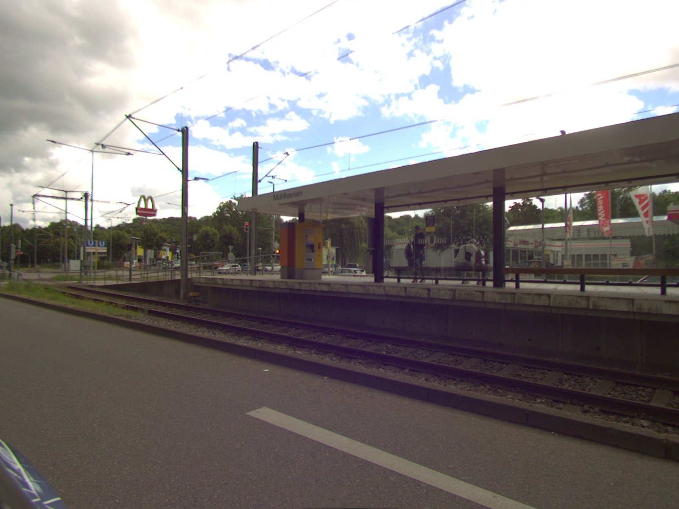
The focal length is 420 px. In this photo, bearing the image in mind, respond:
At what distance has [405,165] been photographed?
968 cm

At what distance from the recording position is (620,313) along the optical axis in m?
6.36

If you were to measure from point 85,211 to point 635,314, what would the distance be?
44.7 meters

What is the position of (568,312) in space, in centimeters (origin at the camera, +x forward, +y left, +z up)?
(686, -378, -93)

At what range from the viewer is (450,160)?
887cm

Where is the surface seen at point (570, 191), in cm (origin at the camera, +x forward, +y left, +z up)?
(1072, -598, 156)

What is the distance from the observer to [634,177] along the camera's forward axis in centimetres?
892

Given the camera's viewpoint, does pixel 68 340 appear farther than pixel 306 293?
No

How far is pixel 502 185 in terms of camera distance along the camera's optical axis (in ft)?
32.3

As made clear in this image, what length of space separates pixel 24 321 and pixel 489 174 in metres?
12.1

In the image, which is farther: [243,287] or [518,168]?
[243,287]

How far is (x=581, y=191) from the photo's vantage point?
34.8ft

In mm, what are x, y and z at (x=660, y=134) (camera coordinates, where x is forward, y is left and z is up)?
(6295, -4895, 1777)

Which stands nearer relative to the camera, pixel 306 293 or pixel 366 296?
pixel 366 296

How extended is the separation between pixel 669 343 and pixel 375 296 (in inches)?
215

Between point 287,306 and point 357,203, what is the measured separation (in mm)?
3740

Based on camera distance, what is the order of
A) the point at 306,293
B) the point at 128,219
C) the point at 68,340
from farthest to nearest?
the point at 128,219, the point at 306,293, the point at 68,340

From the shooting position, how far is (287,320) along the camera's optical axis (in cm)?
1259

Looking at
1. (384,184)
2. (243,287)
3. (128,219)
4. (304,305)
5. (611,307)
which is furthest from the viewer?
(128,219)

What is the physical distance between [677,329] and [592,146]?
3088 mm

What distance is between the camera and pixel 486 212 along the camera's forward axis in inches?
1228

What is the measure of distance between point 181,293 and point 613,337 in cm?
1609

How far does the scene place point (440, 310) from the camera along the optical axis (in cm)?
928
